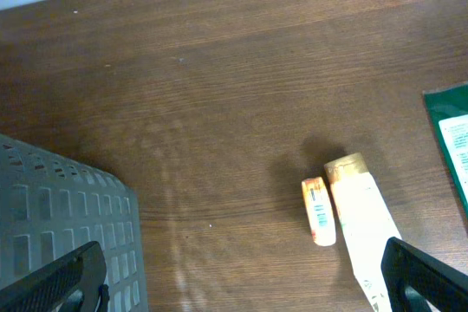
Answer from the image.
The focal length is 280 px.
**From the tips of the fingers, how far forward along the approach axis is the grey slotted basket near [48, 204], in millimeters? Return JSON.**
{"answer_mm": 115}

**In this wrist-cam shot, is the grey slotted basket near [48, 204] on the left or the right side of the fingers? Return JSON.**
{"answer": "left"}

